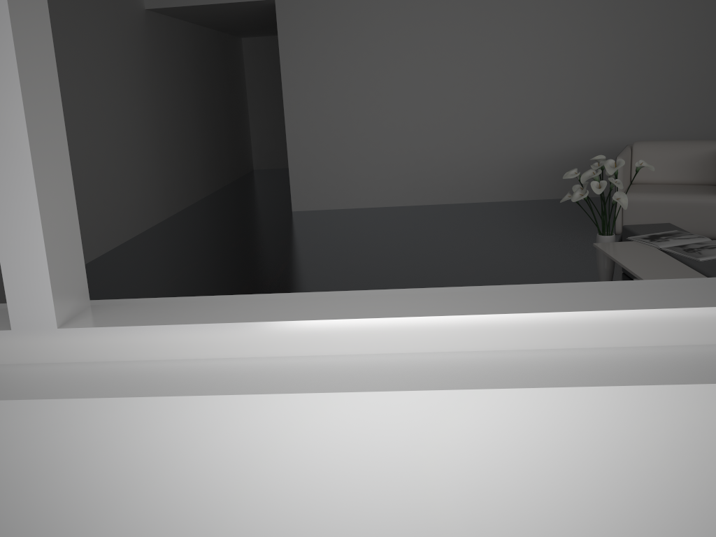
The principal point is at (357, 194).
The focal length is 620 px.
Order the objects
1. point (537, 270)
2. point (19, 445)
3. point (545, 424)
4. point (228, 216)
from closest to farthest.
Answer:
point (545, 424), point (19, 445), point (537, 270), point (228, 216)

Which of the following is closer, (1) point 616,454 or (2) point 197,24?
(1) point 616,454

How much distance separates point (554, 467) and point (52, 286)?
108 cm

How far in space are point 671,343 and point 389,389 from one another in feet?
1.47

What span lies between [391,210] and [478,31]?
206cm

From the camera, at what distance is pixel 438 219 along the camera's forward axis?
19.5ft

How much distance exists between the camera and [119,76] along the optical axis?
589 cm

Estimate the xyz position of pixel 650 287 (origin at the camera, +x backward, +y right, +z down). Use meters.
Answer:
(-1.03, 0.49, 0.16)

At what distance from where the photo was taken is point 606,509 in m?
1.34

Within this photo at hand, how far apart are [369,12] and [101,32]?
8.57ft

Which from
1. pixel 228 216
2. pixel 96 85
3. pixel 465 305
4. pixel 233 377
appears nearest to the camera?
pixel 233 377

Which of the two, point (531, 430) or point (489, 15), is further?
point (489, 15)

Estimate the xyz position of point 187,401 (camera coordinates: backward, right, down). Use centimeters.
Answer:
(-137, -38, 46)

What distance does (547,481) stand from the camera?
134cm

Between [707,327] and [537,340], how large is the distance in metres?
0.25

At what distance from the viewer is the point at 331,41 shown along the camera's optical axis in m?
6.47

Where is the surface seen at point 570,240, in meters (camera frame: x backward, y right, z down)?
(-4.88, 1.68, 0.37)

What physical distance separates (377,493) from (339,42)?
557 centimetres

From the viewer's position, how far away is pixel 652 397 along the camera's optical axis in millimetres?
1293

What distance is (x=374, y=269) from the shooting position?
4.44 m

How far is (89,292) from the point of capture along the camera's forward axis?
4320 mm

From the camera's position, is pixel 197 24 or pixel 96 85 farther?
pixel 197 24

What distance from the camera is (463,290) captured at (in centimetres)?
126
